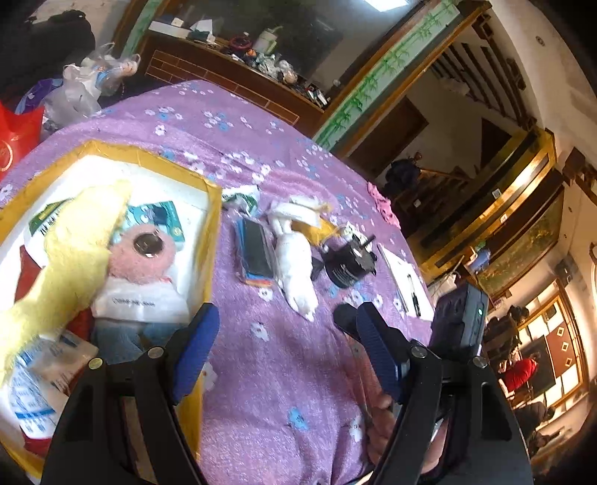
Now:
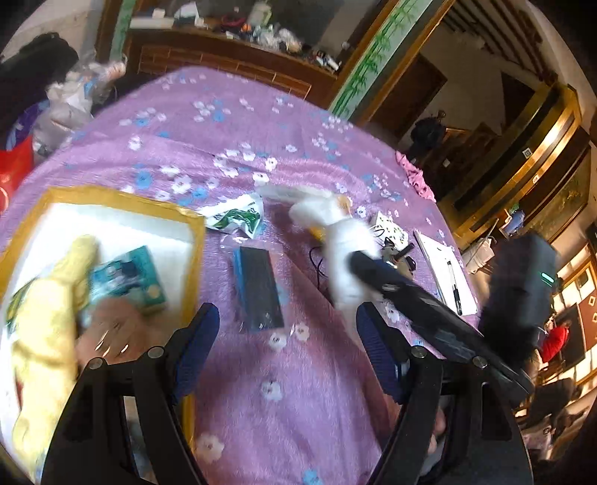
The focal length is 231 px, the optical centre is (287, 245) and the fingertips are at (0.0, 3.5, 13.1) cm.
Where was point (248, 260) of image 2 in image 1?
[248, 230]
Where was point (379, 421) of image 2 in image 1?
[353, 379]
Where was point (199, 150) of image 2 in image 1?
[211, 147]
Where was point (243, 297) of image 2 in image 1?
[242, 255]
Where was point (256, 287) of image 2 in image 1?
[252, 250]
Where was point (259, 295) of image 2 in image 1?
[254, 256]
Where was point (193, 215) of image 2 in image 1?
[213, 185]
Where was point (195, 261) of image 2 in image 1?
[211, 219]
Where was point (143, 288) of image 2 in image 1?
[169, 227]
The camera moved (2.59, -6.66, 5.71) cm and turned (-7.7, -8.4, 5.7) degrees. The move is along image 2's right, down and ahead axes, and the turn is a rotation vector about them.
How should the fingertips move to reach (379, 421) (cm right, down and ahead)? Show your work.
Same point in image 1: (353, 379)
Lens distortion: too large to triangulate
Depth ≈ 17.3 cm
Right of the camera ≈ 9.6 cm
Down from the camera ≈ 18.3 cm
From the fingertips = (right, down, depth) - fingertips = (9.6, 18.3, 17.3) - (0.0, 3.5, 13.1) = (9.6, 14.8, 4.2) cm
If I closed now, would that point be between the fingertips? no
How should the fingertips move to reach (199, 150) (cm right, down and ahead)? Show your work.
Same point in image 1: (211, 147)
Lens distortion: significant, but it mostly cancels in the depth
With the camera's turn undone = (211, 147) rotated by (7.7, 8.4, -5.7) degrees = (232, 120)
Disparity in x = 232 - 199 = 33 px
Pixels from centre = 232 - 287 = -55 px
Depth = (focal length × move right - pixels from centre × move ahead) / disparity = (231 × 2.59 - (-55) × 5.71) / 33 = (598.29 - (-314.05)) / 33 = 912.34 / 33 = 27.6 cm
Right of the camera ≈ -11.8 cm
Down from the camera ≈ -12.7 cm
From the fingertips = (right, down, depth) - fingertips = (-11.8, -12.7, 27.6) - (0.0, 3.5, 13.1) = (-11.8, -16.2, 14.5) cm
If I closed now, would that point be between the fingertips? no
